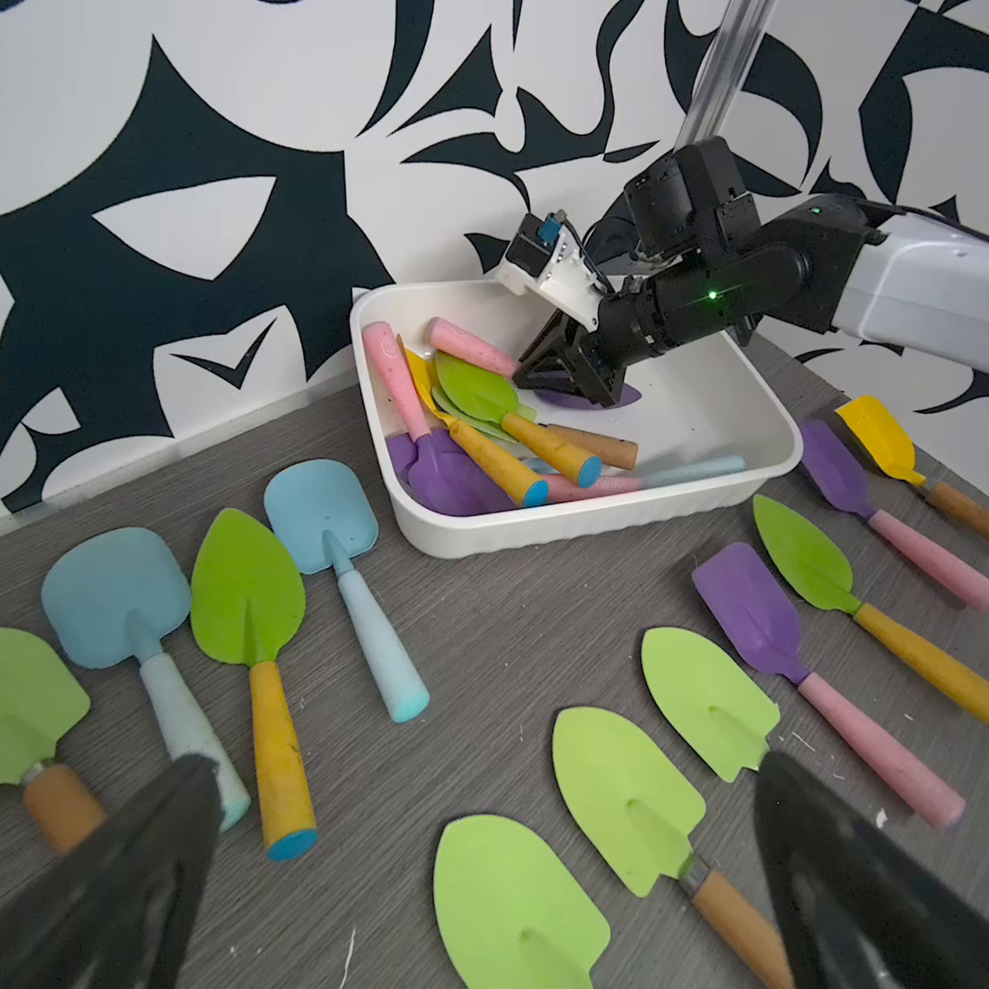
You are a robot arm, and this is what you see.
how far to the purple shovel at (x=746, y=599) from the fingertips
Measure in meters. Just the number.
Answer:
0.392
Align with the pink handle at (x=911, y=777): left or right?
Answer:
right
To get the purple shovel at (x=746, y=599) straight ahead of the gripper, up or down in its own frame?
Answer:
down
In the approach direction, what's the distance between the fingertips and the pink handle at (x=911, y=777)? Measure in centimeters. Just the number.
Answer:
16.8
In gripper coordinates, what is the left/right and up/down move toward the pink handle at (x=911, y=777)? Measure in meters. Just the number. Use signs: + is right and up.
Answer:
0.277, -0.229
